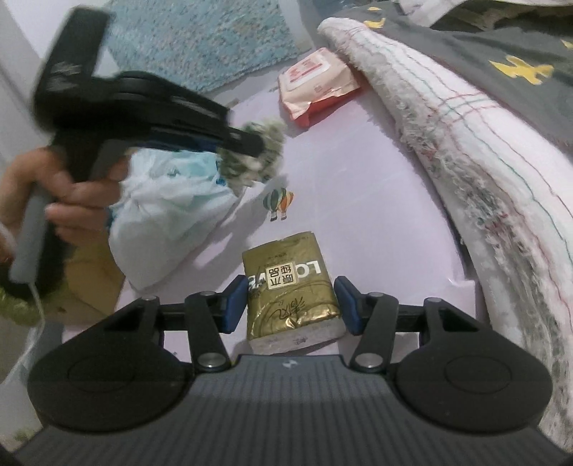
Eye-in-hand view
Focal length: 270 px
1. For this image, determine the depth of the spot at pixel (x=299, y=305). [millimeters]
127
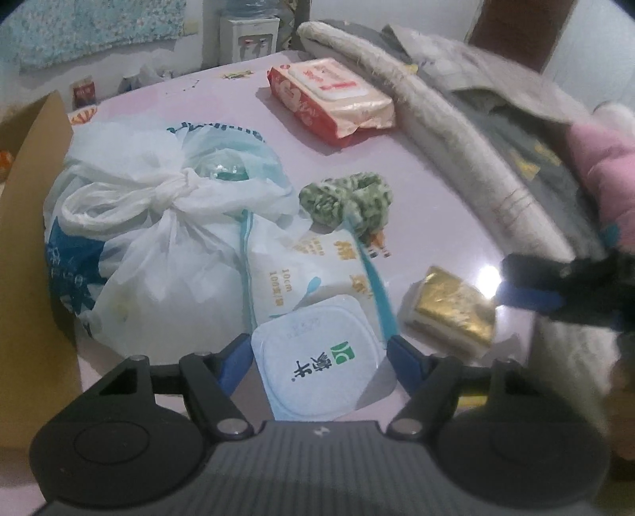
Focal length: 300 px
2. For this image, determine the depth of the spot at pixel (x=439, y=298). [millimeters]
224
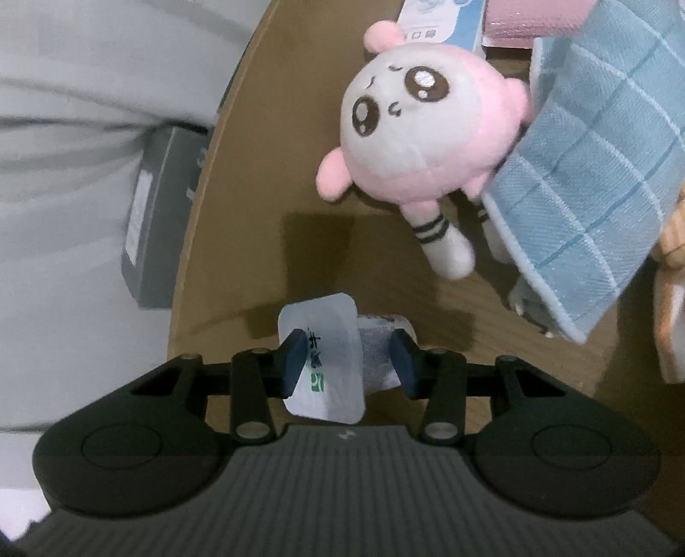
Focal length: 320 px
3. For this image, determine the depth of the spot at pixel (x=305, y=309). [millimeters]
155
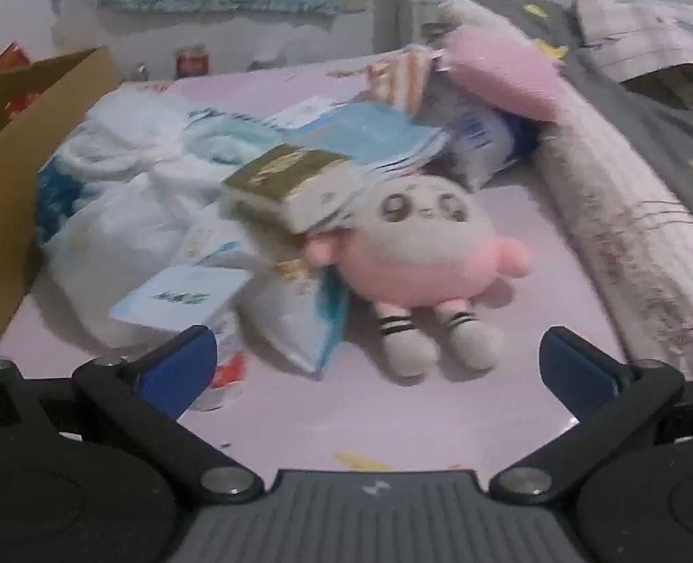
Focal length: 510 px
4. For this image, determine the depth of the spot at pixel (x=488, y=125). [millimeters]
419
